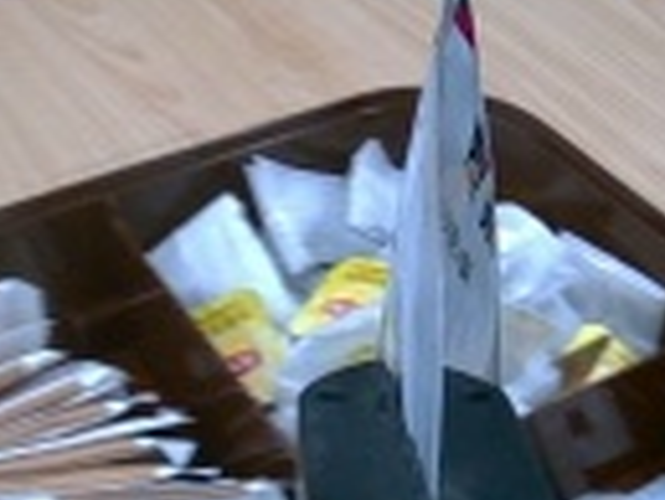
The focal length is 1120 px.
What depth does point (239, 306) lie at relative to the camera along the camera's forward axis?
31.1 cm

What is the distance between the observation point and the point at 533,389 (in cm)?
27.3

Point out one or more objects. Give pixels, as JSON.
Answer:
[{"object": "packet", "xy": [451, 193]}]

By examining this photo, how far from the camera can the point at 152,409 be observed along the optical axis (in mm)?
289

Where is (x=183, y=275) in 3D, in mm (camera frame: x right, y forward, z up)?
(-43, 325, -8)

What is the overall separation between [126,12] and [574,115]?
0.681 ft

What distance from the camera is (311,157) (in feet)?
1.155

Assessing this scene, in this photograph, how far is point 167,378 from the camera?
12.10 inches

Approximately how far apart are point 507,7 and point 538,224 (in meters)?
0.236

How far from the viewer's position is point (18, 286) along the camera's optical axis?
29.9cm

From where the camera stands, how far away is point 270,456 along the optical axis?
0.861ft

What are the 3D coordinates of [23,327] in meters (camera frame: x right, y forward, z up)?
(-0.083, 0.298, -0.021)

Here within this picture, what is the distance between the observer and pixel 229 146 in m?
0.336
